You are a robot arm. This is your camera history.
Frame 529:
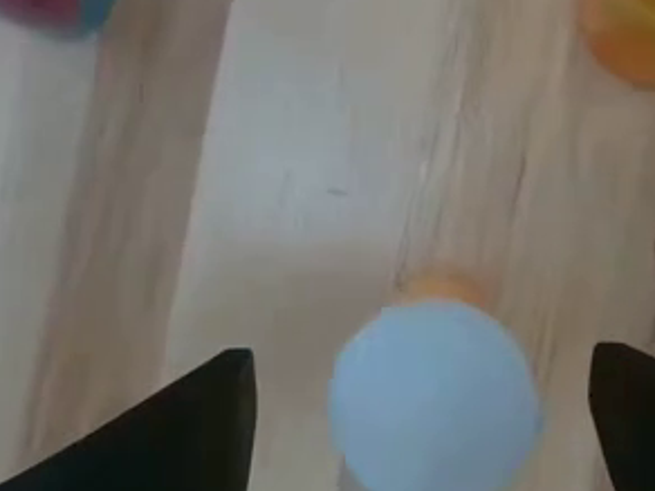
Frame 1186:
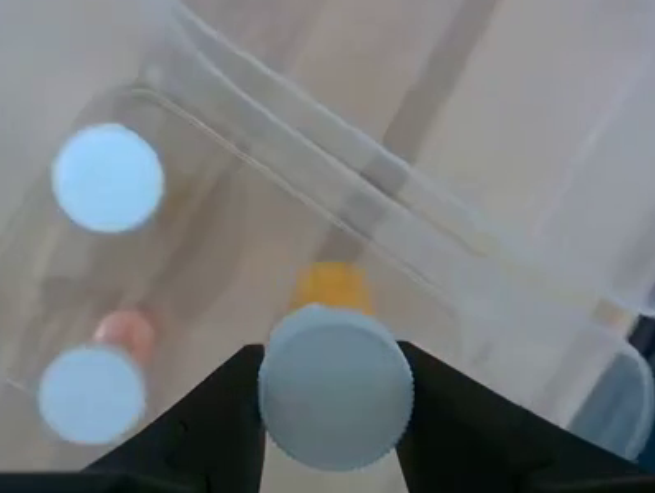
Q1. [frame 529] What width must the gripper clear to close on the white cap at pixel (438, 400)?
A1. 2.7 centimetres

